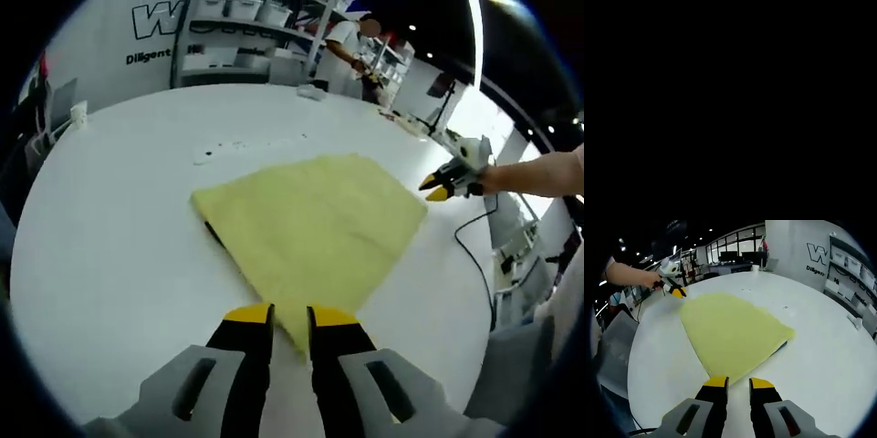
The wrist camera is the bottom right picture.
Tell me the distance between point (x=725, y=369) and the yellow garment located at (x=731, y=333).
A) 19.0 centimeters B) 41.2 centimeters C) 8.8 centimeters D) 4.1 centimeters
C
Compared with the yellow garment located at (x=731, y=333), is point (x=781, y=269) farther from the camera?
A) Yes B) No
A
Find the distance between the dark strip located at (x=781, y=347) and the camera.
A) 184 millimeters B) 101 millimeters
A
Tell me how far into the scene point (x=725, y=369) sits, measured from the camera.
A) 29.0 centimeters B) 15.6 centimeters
B
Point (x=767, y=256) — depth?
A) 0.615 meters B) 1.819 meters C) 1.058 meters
B
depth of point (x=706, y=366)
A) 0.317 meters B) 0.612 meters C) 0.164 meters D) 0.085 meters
C
